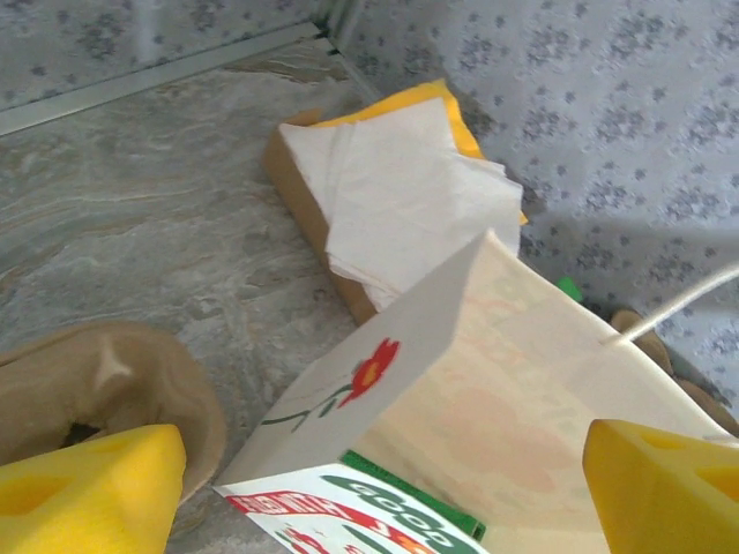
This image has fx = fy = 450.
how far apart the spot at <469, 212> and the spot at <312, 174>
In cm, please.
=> about 17.3 centimeters
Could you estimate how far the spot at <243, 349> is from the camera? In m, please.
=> about 0.384 meters
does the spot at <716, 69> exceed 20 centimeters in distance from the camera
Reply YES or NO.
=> YES
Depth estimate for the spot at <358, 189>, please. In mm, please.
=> about 445 millimeters
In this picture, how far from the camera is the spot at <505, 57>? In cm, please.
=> about 52.4 centimeters
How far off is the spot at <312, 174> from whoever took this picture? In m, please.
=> about 0.418 meters
